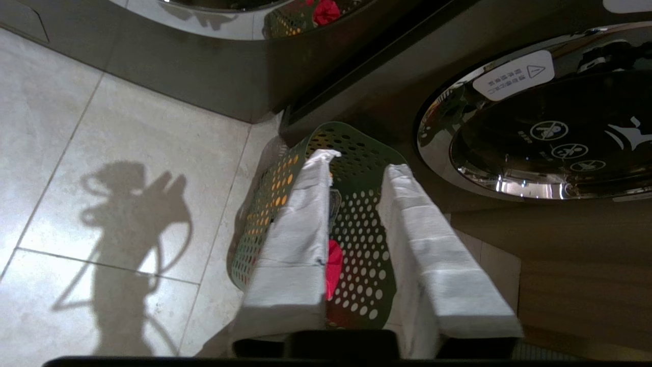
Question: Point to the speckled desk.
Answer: I can't see the speckled desk here.

Question: What distance separates the spot at pixel (519, 61) from the spot at pixel (271, 126)? (in m)
Answer: ~0.635m

Question: What is the direct line distance between the spot at pixel (233, 190) and the basket at pixel (356, 229)? (in m)
Answer: ~0.323m

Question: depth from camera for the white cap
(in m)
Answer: I don't see the white cap anywhere in the frame.

